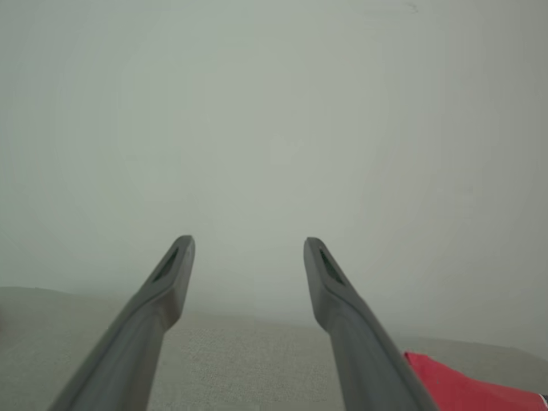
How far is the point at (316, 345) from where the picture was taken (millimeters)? 376 mm
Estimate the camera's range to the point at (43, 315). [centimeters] 42.0 cm
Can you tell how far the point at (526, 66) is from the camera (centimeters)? 45.5 cm
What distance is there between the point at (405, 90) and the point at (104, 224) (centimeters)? 69.8 cm
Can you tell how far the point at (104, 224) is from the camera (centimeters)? 66.2 cm
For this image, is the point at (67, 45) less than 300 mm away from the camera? no
